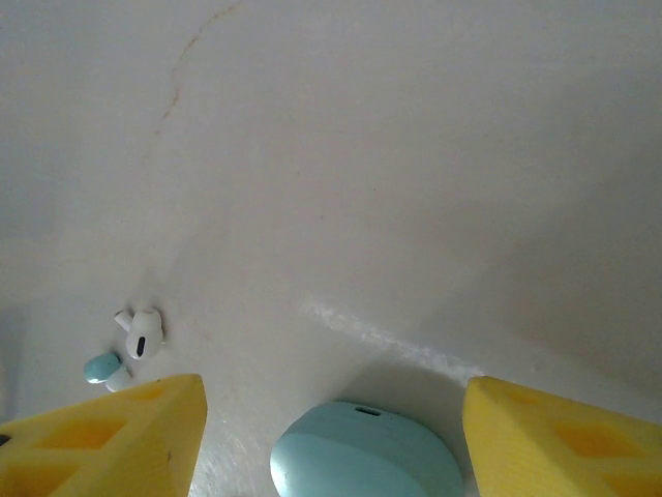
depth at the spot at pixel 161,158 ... 0.16 m.
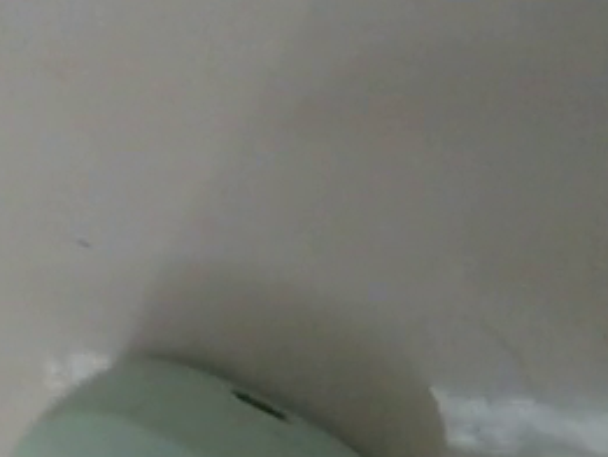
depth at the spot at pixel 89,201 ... 0.14 m.
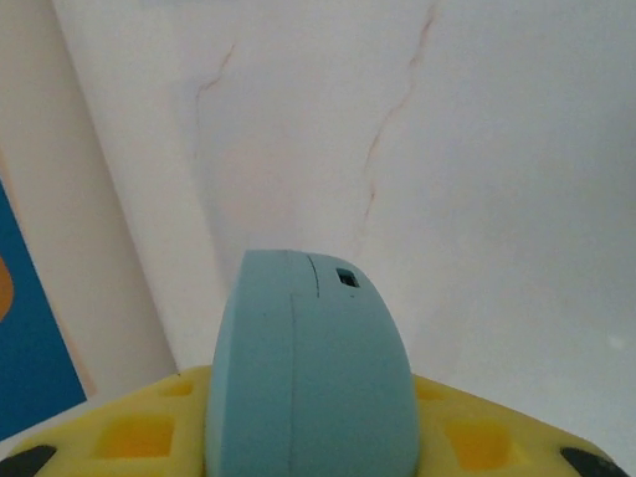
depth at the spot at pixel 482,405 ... 0.08 m.
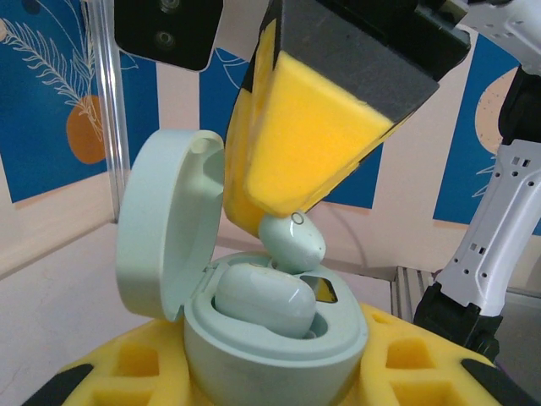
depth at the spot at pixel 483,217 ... 0.37 m.
